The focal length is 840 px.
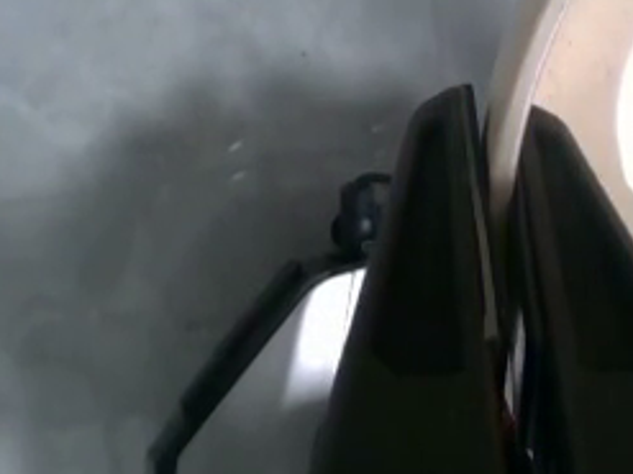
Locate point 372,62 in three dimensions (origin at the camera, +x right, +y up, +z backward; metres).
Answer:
(0.052, 0.159, -0.749)

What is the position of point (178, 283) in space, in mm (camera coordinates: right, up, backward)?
(-116, -38, -749)

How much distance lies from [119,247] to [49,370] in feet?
0.384

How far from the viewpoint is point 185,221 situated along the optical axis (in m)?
0.740

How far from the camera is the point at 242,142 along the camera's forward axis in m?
0.736

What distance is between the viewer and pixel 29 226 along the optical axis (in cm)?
71.0

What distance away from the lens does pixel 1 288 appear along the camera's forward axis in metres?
0.715

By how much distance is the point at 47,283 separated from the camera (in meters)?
0.724

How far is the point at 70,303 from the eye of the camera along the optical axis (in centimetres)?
73.3

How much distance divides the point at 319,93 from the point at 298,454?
33.0cm

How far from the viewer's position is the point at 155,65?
0.706 meters

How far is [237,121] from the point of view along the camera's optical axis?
73.2cm

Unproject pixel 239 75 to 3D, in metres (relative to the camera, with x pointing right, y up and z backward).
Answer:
(-0.064, 0.140, -0.724)

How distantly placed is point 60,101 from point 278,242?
8.52 inches

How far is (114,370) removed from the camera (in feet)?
2.476
